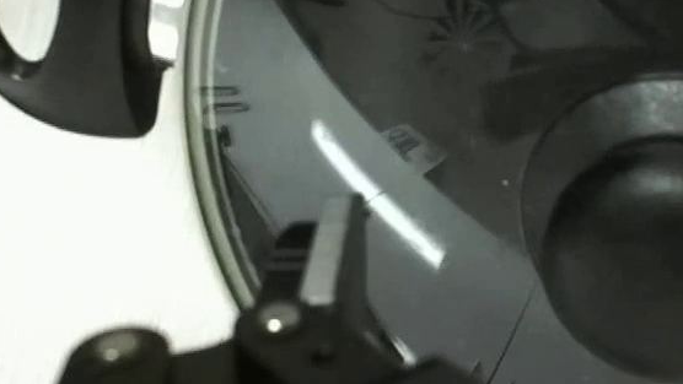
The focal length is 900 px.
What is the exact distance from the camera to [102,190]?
0.41 meters

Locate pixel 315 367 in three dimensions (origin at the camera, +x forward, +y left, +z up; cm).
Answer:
(10.9, 0.3, -2.1)

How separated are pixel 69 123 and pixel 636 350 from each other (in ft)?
0.56

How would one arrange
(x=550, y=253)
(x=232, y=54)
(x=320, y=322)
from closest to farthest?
(x=320, y=322)
(x=550, y=253)
(x=232, y=54)

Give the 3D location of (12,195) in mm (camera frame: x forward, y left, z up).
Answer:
(434, 149, -1)

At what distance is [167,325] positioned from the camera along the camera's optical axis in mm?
432

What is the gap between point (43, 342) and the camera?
46.6 cm

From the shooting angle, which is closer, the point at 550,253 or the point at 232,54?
the point at 550,253

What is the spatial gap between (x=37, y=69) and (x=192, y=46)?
5.0 centimetres

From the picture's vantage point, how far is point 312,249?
13.7 centimetres

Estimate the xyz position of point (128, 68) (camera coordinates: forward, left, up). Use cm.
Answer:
(25.3, 5.8, 3.4)

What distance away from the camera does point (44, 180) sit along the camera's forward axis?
42.3 centimetres

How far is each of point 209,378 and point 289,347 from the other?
11 mm

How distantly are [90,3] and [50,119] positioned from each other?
3.9 centimetres

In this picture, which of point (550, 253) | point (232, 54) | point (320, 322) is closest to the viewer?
point (320, 322)

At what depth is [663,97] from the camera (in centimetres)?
16.4

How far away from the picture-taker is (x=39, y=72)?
258 millimetres

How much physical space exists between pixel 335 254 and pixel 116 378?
0.129ft

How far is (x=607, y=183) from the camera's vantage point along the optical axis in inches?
6.28

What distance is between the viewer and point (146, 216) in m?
0.41
